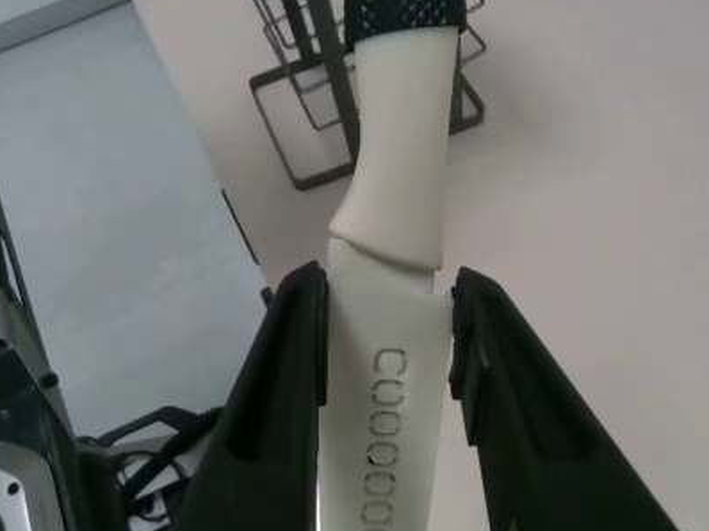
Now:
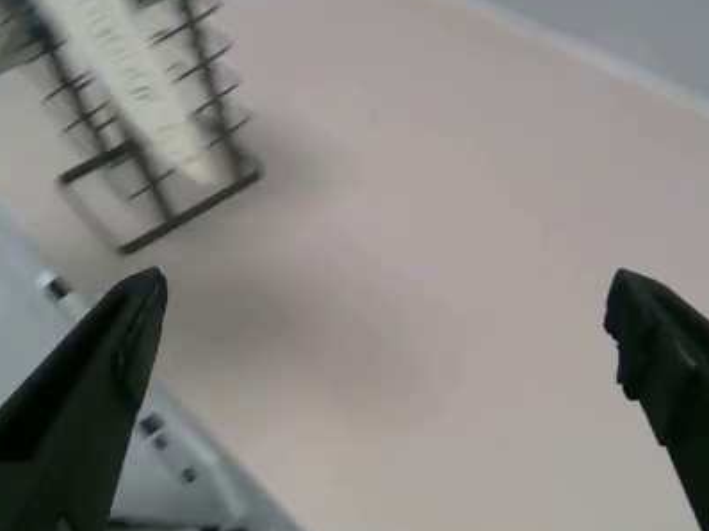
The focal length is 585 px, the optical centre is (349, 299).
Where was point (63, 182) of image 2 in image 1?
[253, 85]
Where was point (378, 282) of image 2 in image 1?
[598, 309]
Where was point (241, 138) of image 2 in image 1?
[466, 74]
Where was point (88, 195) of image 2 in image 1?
[274, 109]
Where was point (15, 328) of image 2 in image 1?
[205, 191]
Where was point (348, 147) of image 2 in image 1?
[607, 104]
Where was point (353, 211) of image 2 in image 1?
[590, 199]
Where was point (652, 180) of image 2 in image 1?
out of view
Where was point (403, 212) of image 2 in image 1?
[660, 218]
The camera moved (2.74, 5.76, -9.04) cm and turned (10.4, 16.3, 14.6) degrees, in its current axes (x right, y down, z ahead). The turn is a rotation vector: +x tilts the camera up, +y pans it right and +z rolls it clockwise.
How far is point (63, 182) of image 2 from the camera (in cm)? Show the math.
Same point in image 1: (253, 85)
Lens distortion: small
With the camera's turn undone = (253, 85) rotated by (-10.4, -16.3, -14.6) degrees = (37, 237)
Parallax in y = 237 − 182 = 55 px
Pixels from centre = 237 − 299 = -62 px
Depth = (focal length × move down − pixels from centre × move ahead) ÷ parallax = (585 × 5.76 − (-62) × (-9.04)) ÷ 55 = (3369.6 − 560.48) ÷ 55 = 2809.12 ÷ 55 = 51.1 cm
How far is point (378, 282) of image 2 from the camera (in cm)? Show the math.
Same point in image 1: (598, 309)
Lens distortion: small
With the camera's turn undone = (598, 309) rotated by (-10.4, -16.3, -14.6) degrees = (429, 372)
Parallax in y = 372 − 282 = 90 px
Pixels from centre = 372 − 299 = 73 px
Depth = (focal length × move down − pixels from centre × move ahead) ÷ parallax = (585 × 5.76 − 73 × (-9.04)) ÷ 90 = (3369.6 − (-659.92)) ÷ 90 = 4029.52 ÷ 90 = 44.8 cm
